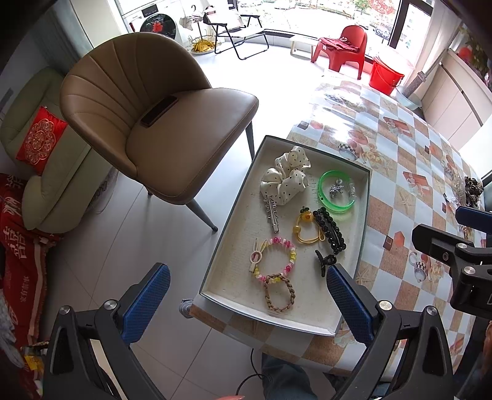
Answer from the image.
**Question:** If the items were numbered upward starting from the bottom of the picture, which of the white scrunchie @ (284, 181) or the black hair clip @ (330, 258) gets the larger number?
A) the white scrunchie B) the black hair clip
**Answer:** A

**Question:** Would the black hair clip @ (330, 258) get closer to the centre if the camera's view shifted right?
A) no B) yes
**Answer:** B

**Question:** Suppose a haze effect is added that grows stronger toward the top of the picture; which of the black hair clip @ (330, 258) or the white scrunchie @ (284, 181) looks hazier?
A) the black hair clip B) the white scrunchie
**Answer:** B

